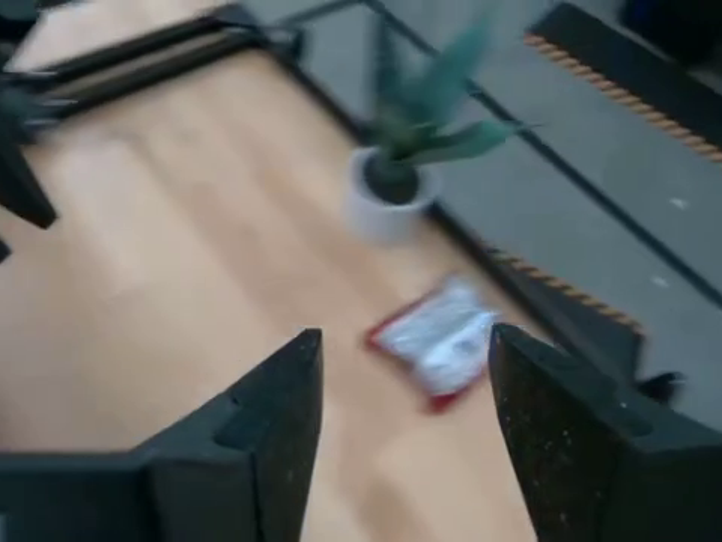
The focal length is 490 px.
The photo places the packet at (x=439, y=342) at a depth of 0.5 m.
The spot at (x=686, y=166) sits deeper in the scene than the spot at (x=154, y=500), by 2.0 m.
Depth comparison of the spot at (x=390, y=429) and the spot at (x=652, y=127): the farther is the spot at (x=652, y=127).
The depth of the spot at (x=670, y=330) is 1.6 m.
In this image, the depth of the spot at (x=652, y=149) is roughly 2.1 m.
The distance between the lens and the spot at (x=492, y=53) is 2.2 m.
